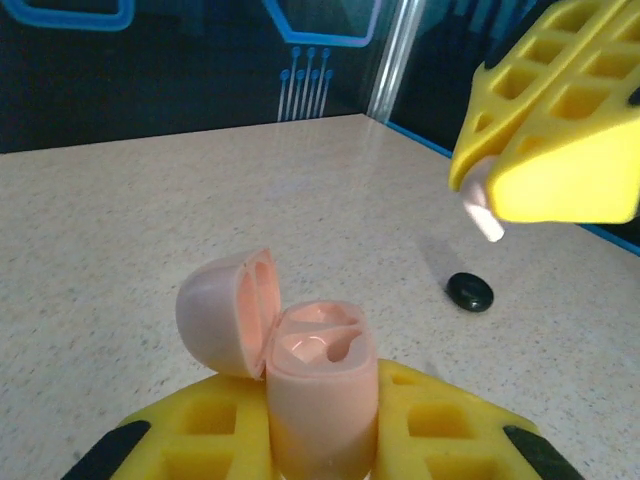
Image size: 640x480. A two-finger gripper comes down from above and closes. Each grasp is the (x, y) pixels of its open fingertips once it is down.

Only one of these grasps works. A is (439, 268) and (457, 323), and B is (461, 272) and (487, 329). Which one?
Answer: B

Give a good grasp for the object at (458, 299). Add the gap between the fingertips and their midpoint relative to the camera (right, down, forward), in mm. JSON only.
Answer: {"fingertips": [[436, 280], [498, 314]], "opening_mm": 70, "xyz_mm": [156, 61, 412]}

